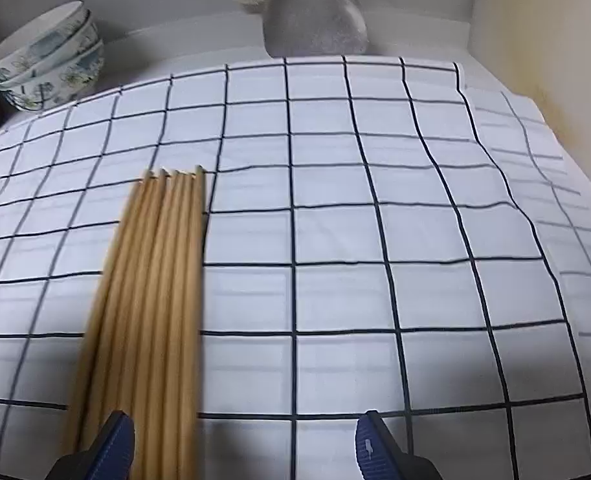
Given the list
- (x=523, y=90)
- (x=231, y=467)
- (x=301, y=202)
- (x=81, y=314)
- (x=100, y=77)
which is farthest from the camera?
(x=100, y=77)

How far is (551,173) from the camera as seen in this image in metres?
0.257

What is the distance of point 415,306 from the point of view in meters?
0.179

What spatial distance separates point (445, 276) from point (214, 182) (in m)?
0.145

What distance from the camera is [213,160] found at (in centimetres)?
25.8

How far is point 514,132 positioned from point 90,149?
0.330 metres

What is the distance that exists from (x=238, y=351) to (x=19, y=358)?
11.8 centimetres

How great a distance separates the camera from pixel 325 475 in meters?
0.130

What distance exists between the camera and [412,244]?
0.203 meters

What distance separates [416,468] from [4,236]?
10.97 inches

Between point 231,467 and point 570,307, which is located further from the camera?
point 570,307

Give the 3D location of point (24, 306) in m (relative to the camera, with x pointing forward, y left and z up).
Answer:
(0.186, 0.152, -0.031)

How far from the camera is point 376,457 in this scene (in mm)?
92

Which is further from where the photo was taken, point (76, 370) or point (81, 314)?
point (81, 314)

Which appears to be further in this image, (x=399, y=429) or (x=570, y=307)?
(x=570, y=307)

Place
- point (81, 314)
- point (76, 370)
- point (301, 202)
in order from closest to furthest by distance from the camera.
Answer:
point (76, 370)
point (81, 314)
point (301, 202)

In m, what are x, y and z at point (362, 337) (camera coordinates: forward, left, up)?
(0.170, -0.030, -0.042)

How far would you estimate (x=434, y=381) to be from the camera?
0.505 ft

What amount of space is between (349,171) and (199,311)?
12.7 centimetres

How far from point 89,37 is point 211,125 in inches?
6.84

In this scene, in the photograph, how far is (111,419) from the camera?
3.67 inches

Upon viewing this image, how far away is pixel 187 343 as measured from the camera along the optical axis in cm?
16.5

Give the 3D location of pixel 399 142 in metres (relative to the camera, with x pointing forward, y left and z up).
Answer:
(0.268, -0.073, 0.070)
